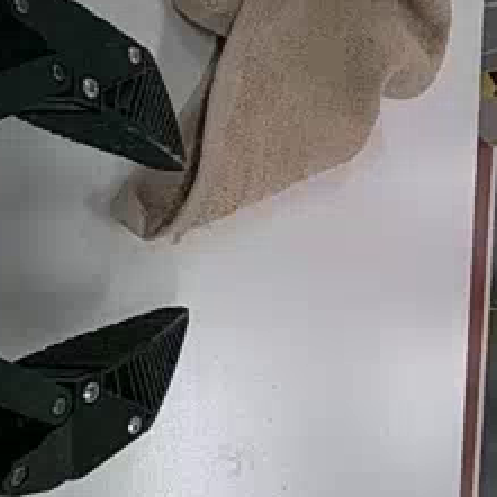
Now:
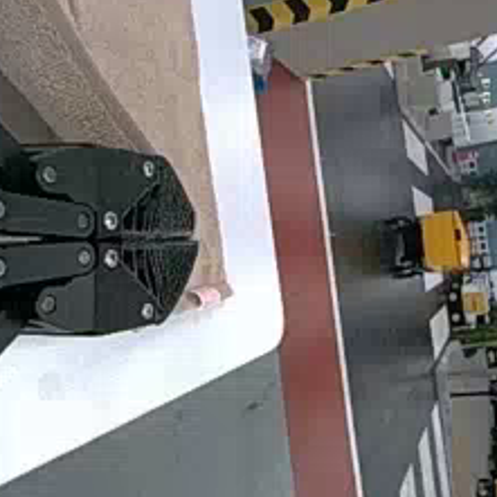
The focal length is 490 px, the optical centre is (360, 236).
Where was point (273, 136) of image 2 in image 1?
hidden
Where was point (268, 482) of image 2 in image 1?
out of view
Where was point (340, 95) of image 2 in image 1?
out of view
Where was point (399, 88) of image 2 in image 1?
out of view
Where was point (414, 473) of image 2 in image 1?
out of view
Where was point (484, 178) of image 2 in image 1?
out of view
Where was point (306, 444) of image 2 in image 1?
out of view
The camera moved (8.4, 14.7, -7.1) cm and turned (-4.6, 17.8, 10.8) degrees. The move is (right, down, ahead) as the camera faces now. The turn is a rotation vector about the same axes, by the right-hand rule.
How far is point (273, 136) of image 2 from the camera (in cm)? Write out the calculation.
In image 1: hidden, so can't triangulate
Depth ≈ 260.2 cm
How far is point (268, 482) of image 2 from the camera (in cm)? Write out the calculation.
In image 1: out of view, so can't triangulate
Depth ≈ 204.0 cm
